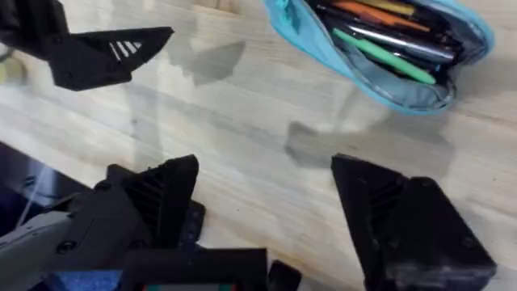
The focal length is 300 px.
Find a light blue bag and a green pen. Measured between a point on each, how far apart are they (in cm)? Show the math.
Light blue bag: at (414, 97), depth ≈ 27.2 cm
Green pen: at (363, 44), depth ≈ 29.9 cm
Offset across the image ≈ 6.9 cm
Depth offset = 29.9 − 27.2 = 2.7 cm
Distance = √(offset across the image² + depth offset²) = √(6.9² + 2.7²) = 7.4 cm
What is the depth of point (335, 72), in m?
0.361
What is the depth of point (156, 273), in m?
0.112
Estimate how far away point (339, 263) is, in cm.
40.4
